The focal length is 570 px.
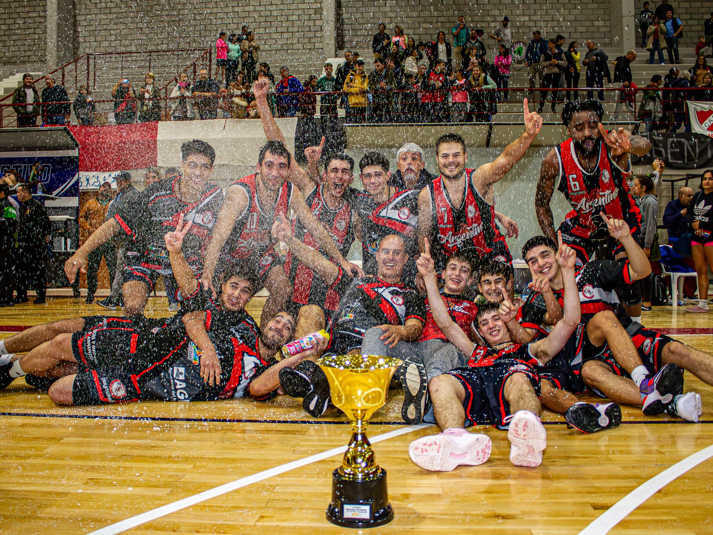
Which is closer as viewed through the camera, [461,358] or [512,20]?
[461,358]

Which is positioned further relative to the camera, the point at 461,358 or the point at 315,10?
the point at 315,10

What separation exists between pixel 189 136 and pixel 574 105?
908 cm

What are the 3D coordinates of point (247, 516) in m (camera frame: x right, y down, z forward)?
(-0.35, 0.81, 1.86)

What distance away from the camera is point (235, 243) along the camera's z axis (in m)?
4.15

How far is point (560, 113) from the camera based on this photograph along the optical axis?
37.2 ft

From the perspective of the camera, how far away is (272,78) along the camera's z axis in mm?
13214

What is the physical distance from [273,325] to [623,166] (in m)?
2.57

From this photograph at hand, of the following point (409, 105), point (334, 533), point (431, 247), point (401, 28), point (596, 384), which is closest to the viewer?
point (334, 533)

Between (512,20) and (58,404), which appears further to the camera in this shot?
(512,20)

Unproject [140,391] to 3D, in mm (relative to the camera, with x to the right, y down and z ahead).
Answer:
(-1253, 717, 3305)

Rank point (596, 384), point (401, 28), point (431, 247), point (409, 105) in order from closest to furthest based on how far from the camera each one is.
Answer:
point (596, 384)
point (431, 247)
point (409, 105)
point (401, 28)

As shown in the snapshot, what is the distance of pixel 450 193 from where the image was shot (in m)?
4.08

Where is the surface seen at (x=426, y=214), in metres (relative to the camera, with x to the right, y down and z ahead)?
(0.51, -0.38, 4.12)

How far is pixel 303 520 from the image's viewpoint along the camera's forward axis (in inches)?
72.1

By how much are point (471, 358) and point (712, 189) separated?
567 cm

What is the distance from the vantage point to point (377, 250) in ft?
13.3

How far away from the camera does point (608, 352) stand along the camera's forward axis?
10.6ft

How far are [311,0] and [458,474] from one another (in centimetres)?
1604

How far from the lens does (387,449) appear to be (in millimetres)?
2515

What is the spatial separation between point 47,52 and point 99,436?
16.5 metres

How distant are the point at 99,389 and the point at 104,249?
5.98m

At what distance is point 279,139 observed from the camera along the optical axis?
4.47 metres
